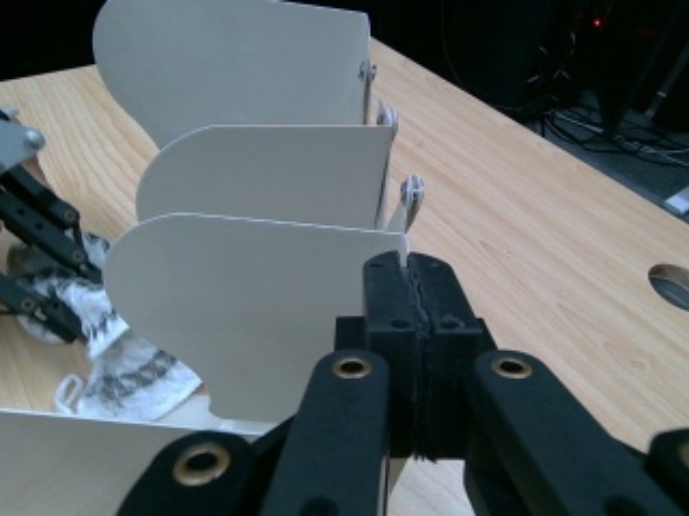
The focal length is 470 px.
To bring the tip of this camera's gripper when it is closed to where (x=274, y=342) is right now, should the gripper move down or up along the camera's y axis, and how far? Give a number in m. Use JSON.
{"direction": "down", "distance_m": 0.023}

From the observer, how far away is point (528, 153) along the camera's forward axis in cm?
46.2

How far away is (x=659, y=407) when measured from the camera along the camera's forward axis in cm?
27.5

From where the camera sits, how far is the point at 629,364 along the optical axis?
29.5 cm

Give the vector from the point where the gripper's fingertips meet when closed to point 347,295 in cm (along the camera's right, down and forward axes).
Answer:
(-1.3, 0.4, 2.2)

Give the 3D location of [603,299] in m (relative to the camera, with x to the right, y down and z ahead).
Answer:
(0.190, 0.031, 0.332)

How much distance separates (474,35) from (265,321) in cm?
160.2

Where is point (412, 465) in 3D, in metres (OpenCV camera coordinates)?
(0.036, 0.109, 0.243)

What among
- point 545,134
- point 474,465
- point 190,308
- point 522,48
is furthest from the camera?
point 545,134

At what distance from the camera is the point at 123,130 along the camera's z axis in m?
0.431

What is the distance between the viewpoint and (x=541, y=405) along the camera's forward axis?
0.059 m

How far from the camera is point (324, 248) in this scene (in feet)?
0.385

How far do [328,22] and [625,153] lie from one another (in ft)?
6.126

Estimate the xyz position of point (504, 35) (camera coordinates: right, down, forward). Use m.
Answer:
(0.520, -0.721, 1.488)

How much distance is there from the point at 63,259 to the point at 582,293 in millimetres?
334

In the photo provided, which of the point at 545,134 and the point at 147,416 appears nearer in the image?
the point at 147,416

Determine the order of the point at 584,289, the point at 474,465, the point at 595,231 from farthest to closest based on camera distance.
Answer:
the point at 595,231 → the point at 584,289 → the point at 474,465

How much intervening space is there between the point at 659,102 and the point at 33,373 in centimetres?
223.2

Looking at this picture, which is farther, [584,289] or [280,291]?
[584,289]

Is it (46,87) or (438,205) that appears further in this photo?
(46,87)

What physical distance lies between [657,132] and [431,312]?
7.251 ft

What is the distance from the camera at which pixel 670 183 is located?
160.9 centimetres

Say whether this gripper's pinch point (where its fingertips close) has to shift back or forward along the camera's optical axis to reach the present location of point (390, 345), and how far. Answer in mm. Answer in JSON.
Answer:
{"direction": "back", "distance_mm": 36}

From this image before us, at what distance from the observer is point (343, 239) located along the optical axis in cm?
11.4

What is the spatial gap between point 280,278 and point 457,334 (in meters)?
0.066

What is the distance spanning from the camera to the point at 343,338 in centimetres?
8.5

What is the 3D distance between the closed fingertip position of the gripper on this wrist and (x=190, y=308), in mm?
73
